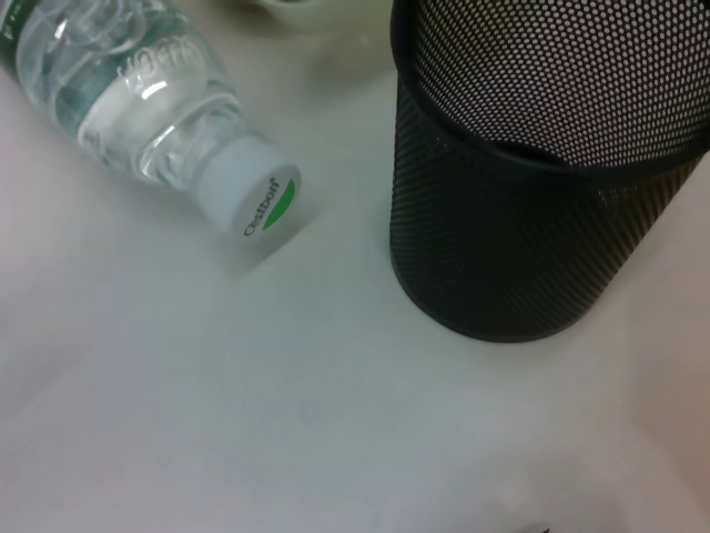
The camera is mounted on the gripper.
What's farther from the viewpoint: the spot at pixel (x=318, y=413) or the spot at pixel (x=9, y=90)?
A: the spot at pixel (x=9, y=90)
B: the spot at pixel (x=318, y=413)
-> A
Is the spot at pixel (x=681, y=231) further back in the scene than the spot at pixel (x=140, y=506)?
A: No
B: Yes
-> B
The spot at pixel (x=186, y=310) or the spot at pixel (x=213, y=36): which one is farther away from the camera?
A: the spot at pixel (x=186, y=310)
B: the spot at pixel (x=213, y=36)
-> B
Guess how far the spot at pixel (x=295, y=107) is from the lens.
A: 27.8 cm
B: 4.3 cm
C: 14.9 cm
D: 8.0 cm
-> A
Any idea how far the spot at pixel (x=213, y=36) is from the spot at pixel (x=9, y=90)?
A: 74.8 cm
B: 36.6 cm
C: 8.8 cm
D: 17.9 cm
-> C
